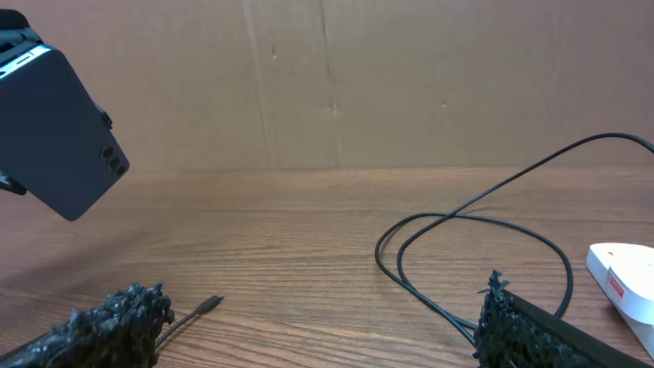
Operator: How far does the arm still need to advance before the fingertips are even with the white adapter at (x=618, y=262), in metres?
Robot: 0.177
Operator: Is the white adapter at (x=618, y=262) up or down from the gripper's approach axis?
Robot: down
